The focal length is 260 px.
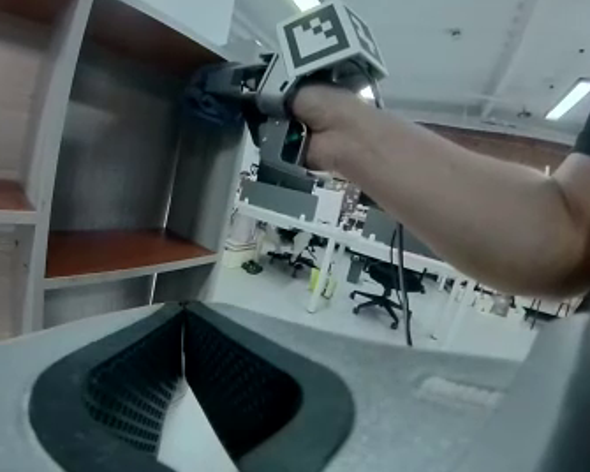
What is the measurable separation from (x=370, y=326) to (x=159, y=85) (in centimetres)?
285.0

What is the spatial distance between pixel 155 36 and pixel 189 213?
10.89 inches

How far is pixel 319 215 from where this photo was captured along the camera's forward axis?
8.344ft

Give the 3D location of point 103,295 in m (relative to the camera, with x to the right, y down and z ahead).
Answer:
(-0.309, 0.118, 0.377)

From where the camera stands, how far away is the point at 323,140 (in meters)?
0.25

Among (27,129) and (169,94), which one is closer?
(27,129)

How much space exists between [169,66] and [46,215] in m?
0.28

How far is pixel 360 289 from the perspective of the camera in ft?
11.54

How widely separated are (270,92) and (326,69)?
5.5 centimetres

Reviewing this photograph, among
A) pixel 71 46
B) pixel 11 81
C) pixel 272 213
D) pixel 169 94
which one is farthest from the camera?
pixel 272 213

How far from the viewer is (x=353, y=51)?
0.636 ft

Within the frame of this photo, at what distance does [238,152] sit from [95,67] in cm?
23.8

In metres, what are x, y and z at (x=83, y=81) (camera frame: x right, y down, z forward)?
(-0.259, -0.194, 0.226)

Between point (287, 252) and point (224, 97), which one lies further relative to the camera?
point (287, 252)

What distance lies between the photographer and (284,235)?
3547 mm

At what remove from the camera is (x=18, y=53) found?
0.14 metres

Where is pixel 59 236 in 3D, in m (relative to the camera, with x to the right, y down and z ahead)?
(-0.284, 0.017, 0.247)

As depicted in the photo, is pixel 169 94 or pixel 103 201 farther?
pixel 169 94

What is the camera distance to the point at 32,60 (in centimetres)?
15.3

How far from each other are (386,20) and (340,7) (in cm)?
306.7

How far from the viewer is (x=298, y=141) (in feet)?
0.85

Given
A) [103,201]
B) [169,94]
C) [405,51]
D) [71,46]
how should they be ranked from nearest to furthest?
[71,46] < [103,201] < [169,94] < [405,51]

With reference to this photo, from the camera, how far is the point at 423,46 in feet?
8.99
